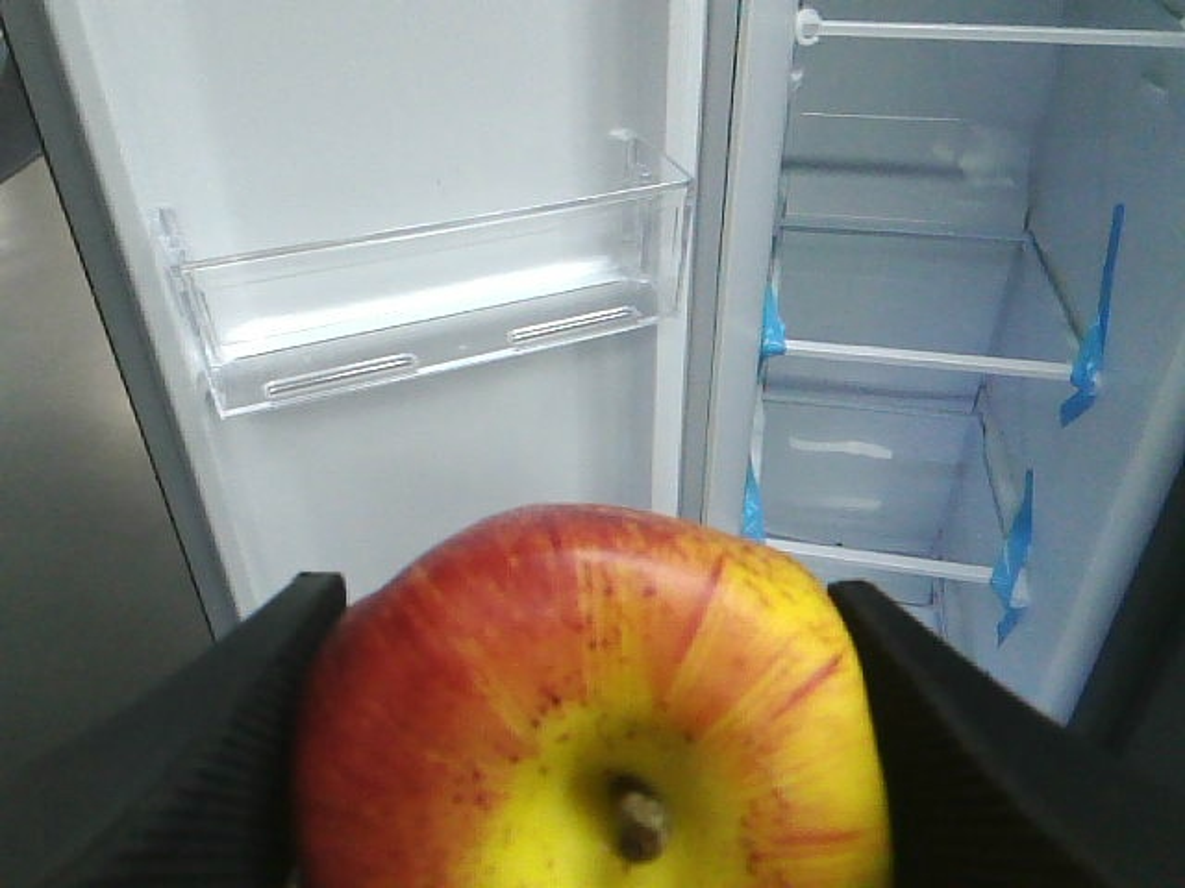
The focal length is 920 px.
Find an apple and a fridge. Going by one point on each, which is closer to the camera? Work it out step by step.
Apple: at (595, 694), depth: about 9.2 cm
Fridge: at (811, 278), depth: about 118.5 cm
Depths: 9.2 < 118.5
Closer: apple
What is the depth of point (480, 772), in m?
0.090
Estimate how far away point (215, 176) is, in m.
0.481
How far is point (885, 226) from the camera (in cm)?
113.3
